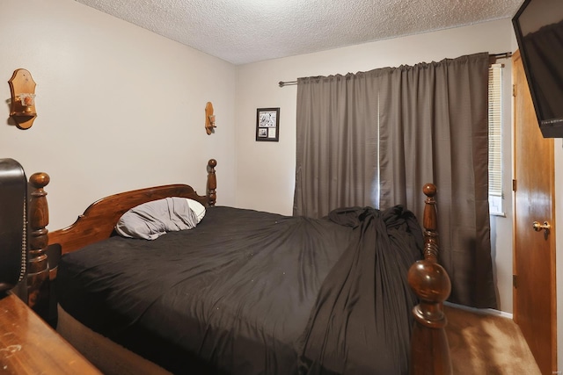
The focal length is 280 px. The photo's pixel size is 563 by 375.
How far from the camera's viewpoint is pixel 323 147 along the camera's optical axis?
3100 millimetres

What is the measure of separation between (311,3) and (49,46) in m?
1.91

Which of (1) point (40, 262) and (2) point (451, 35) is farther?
(2) point (451, 35)

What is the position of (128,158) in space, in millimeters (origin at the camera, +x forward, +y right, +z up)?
(2559, -1373, 261)

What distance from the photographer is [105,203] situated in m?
2.29

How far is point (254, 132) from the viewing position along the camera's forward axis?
12.0ft

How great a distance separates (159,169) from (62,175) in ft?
2.77

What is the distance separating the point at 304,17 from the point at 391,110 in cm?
117

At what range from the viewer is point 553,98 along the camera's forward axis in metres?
1.25

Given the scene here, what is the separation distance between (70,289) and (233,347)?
4.15ft

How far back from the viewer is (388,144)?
2795 millimetres

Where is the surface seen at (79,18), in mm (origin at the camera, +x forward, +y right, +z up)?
(2156, -1530, 1287)

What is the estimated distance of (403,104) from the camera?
106 inches

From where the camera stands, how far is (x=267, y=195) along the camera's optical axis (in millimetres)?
3617

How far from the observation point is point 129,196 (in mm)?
2484

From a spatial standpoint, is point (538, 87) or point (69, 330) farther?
point (69, 330)

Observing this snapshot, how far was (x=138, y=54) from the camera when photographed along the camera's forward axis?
258 cm

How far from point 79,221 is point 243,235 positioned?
1229mm

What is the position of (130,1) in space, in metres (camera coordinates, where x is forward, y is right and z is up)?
(2.15, -1.14, 1.41)

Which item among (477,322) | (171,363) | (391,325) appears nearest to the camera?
(391,325)

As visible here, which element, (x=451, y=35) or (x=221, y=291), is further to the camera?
(x=451, y=35)

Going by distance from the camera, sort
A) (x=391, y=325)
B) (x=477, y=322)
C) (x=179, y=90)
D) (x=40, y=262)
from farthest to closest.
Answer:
(x=179, y=90)
(x=477, y=322)
(x=40, y=262)
(x=391, y=325)

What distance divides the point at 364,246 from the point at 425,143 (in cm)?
139
